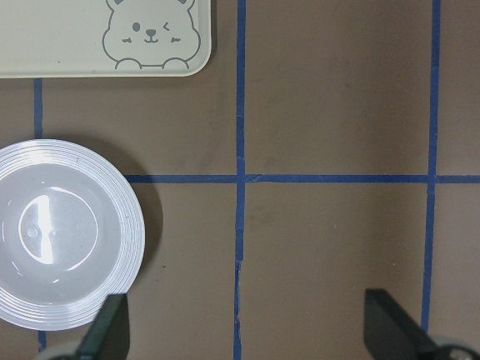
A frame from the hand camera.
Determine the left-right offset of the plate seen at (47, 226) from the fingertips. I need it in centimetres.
left 21.5
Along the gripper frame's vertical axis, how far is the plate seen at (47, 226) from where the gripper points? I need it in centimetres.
down 5.6
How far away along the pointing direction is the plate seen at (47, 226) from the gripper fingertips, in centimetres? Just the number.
30.3
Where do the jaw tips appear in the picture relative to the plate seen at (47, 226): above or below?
below
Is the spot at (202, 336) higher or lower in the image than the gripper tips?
lower
